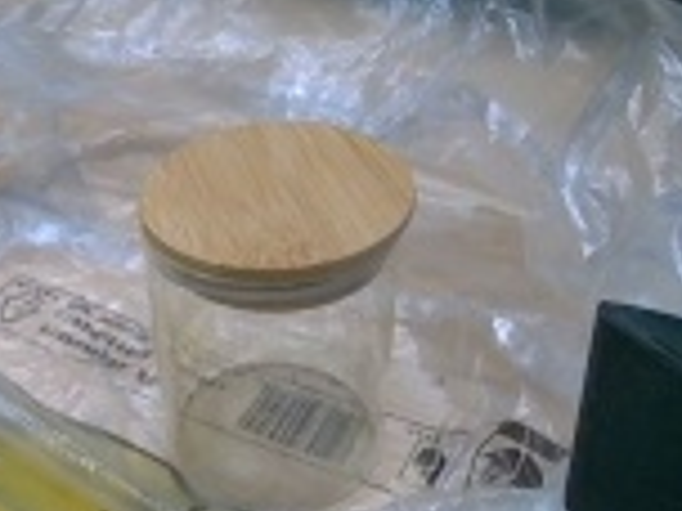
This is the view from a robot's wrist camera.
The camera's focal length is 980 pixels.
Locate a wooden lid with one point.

<275, 208>

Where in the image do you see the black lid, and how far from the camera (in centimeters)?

I don't see a black lid.

